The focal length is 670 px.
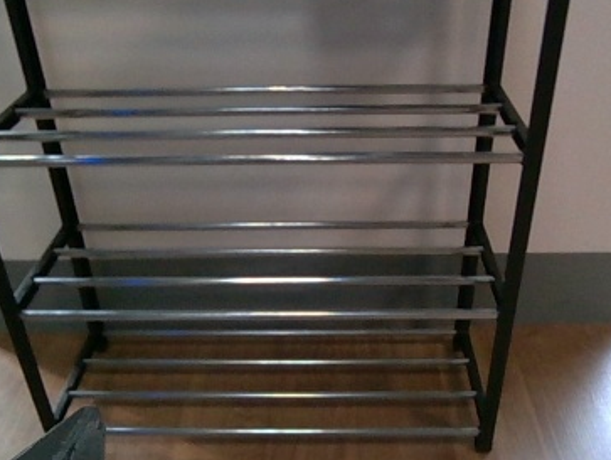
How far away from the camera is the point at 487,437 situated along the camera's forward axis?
0.748 metres

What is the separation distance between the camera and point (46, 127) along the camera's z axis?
2.522 ft

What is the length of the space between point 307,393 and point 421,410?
0.482 ft

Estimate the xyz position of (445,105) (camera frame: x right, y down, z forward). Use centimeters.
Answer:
(14.9, -13.2, 72.0)

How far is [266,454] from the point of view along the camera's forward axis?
77.3 cm

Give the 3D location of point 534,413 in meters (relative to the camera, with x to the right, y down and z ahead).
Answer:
(0.284, 0.227, 0.805)

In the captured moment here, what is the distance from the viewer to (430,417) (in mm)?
809

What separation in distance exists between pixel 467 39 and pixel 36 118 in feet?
1.568

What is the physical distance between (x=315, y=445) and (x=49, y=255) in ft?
1.258

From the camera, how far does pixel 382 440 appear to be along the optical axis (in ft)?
2.554

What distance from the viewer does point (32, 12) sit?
724mm

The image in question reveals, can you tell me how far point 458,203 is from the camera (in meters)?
0.862

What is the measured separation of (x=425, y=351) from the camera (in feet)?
2.982

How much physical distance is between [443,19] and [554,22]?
236 mm

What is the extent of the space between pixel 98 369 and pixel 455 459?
1.587ft

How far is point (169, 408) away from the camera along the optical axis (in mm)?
842

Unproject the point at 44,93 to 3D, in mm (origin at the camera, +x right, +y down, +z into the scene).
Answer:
(-280, -146, 742)
